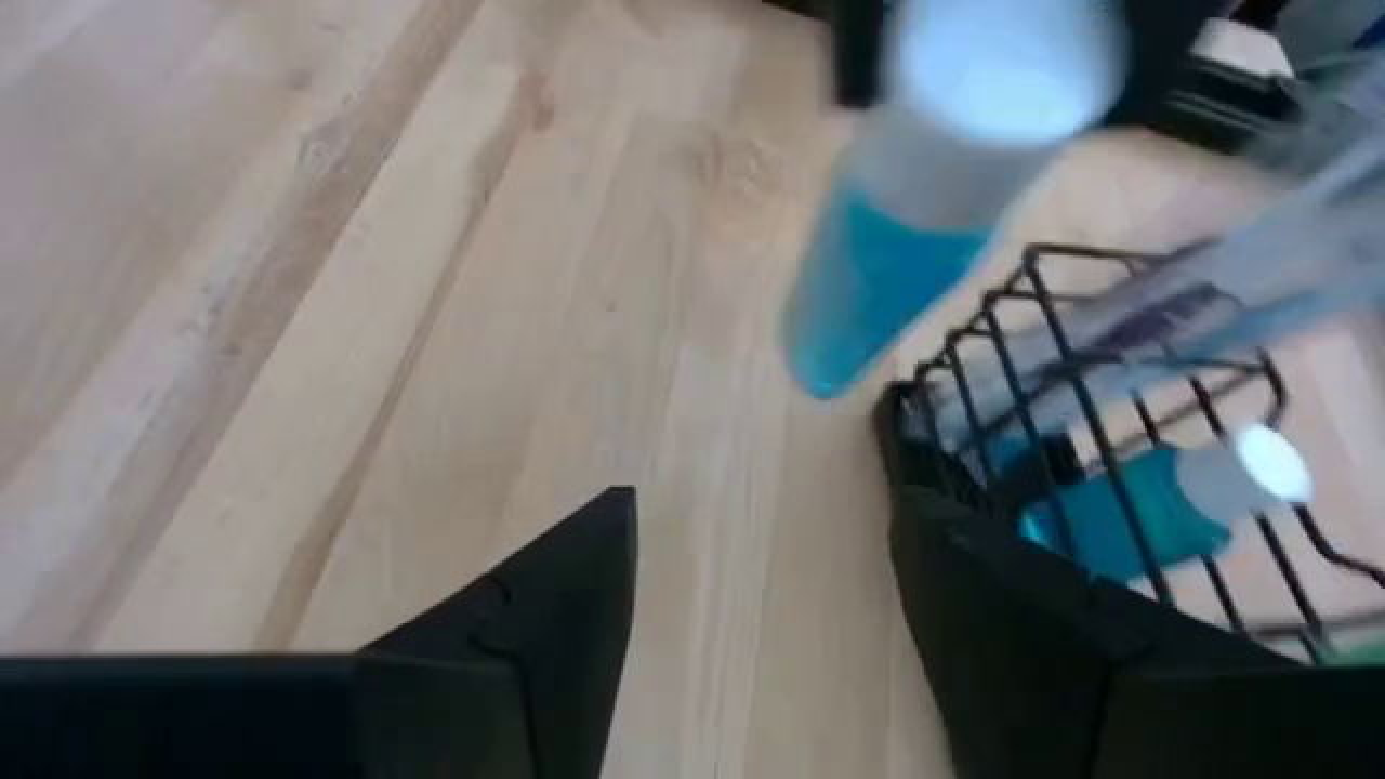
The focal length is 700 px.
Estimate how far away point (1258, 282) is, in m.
0.175
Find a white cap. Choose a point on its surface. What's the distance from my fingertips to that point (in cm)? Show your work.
Where the fingertips would meet: pixel (763, 511), depth: about 10.9 cm
White cap: pixel (1243, 474), depth: about 18.1 cm
Forward = object depth - fingertip depth = 18.1 - 10.9 = 7.2 cm
Right of the fingertips: about 13.4 cm
Down from the fingertips: about 0.3 cm
Distance = sqrt(forward^2 + right^2 + down^2) = sqrt(7.2^2 + 13.4^2 + 0.3^2) = 15.2 cm
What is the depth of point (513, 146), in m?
0.316
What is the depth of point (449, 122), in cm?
31.5
